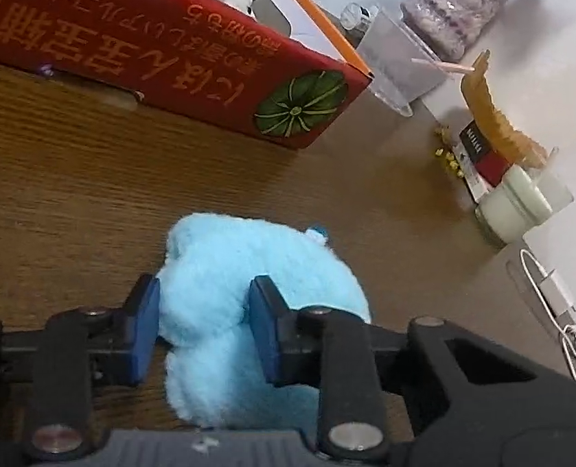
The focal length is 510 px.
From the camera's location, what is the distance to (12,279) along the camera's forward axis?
0.138 m

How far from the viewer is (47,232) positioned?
0.159 metres

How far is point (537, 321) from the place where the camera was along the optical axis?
1.711 ft

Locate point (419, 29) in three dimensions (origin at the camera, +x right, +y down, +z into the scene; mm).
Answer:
(217, -314, 749)

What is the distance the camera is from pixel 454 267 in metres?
0.425

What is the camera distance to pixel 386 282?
0.313 metres

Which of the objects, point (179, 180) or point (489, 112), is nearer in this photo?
point (179, 180)

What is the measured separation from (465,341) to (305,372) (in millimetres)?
33

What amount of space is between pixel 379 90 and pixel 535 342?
0.364 m

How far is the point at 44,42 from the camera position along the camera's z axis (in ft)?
0.613

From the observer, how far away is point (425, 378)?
0.287ft

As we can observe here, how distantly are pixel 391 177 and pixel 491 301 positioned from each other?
0.484 ft

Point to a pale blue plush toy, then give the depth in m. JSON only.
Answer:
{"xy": [213, 300], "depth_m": 0.151}

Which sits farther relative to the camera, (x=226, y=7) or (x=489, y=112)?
(x=489, y=112)

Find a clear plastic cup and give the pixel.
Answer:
[398,56]

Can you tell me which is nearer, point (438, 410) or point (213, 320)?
point (438, 410)

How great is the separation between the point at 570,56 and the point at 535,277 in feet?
1.184

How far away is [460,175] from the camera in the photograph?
2.156 feet

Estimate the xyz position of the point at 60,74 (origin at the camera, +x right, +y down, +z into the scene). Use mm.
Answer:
(-105, -73, 213)
